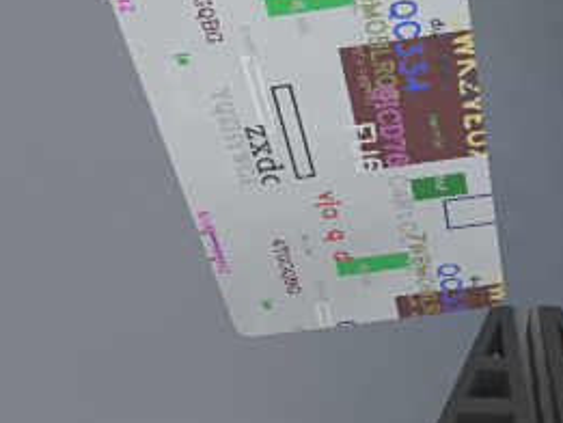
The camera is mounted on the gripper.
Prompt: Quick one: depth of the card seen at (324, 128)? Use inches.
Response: 7.0 inches

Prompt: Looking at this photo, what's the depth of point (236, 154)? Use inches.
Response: 7.2 inches

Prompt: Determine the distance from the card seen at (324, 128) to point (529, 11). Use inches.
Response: 1.6 inches

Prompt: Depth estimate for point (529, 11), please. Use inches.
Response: 6.3 inches

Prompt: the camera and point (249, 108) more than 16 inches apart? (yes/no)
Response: no

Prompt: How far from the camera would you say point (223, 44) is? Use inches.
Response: 6.5 inches

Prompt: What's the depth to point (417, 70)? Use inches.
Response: 6.6 inches

